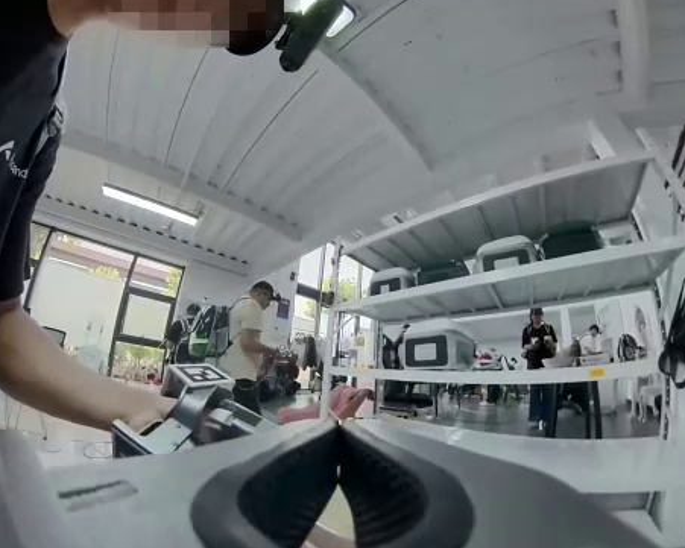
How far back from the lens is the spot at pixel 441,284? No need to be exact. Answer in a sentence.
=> The camera sees the spot at pixel 441,284 at a depth of 112 cm.
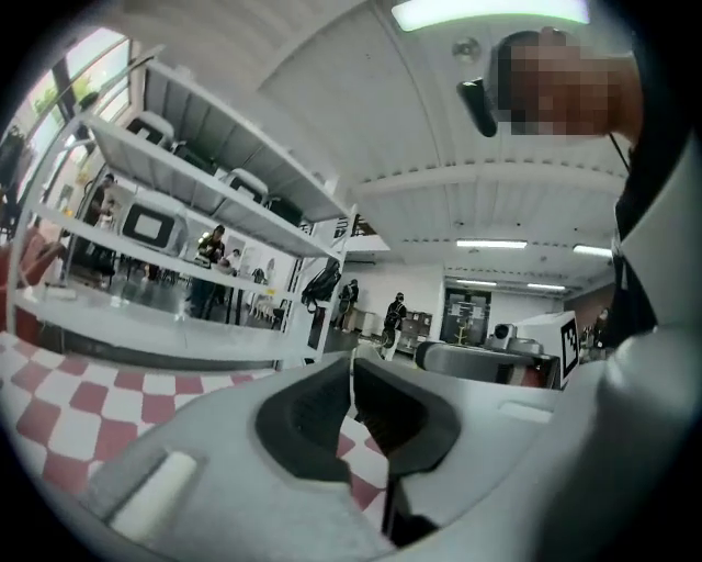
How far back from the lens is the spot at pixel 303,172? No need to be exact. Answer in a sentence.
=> The camera sees the spot at pixel 303,172 at a depth of 111 cm.
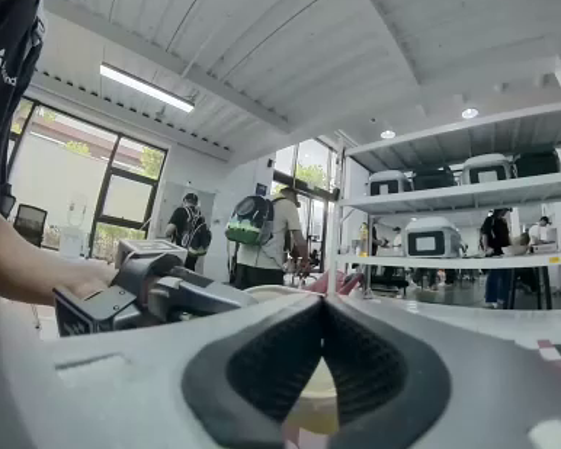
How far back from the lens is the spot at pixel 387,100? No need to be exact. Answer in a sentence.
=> The camera sees the spot at pixel 387,100 at a depth of 208 cm.
